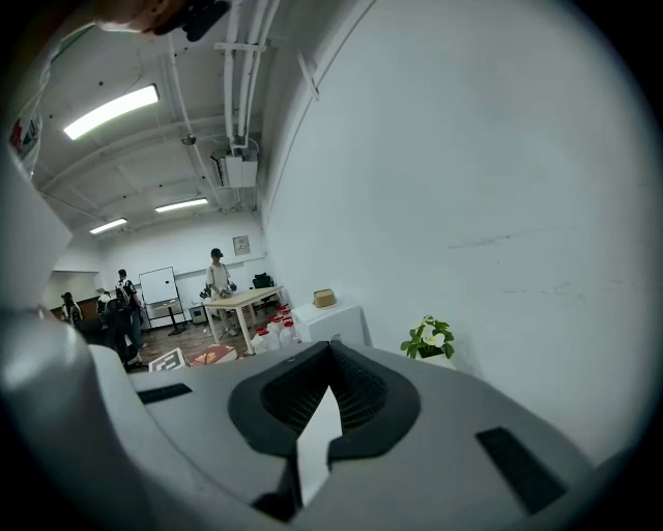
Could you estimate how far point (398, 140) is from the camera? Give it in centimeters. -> It's 39.6 cm away.
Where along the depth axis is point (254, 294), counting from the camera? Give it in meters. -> Around 2.369 m.
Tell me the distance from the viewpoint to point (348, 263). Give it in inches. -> Close to 31.5 in.
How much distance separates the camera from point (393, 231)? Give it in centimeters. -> 51.2 cm from the camera.
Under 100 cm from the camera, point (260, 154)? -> no
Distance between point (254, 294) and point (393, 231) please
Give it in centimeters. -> About 243.3 cm apart.
